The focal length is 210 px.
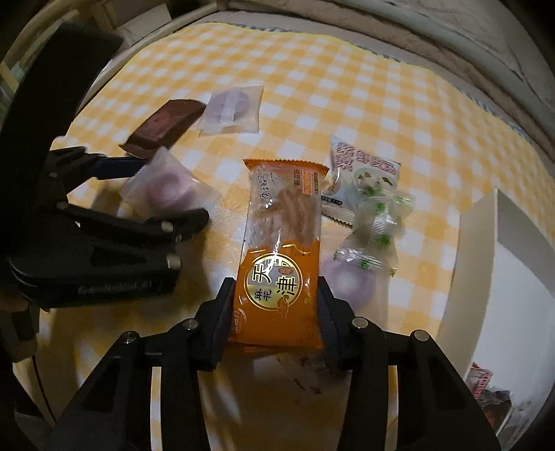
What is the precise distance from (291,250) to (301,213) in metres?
0.024

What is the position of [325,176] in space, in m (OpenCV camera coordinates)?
(0.039, -0.039, 0.153)

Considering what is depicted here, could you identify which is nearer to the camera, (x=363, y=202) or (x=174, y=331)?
(x=174, y=331)

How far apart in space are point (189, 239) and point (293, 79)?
0.205 meters

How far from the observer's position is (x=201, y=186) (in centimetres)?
15.9

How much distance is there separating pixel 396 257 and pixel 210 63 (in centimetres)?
31.7

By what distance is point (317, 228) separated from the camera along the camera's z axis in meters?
0.124

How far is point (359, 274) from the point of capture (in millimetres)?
129

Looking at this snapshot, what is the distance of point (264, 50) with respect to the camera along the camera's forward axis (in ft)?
0.755

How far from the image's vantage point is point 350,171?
14.9 centimetres

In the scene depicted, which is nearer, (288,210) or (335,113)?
(288,210)

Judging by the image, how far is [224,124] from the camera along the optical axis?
18.0 centimetres

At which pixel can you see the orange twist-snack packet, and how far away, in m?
(281, 263), 0.111 m

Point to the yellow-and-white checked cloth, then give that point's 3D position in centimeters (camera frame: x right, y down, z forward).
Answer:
[347, 86], at (8.4, -16.2, 19.5)

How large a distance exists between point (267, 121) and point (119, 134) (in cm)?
17.7

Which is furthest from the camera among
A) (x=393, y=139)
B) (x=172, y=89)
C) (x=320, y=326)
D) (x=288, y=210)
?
(x=172, y=89)

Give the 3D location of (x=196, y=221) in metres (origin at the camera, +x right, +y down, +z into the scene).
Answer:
(-0.051, -0.005, 0.136)

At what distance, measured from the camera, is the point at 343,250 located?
134mm

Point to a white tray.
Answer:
[486,271]

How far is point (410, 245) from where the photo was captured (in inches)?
5.22
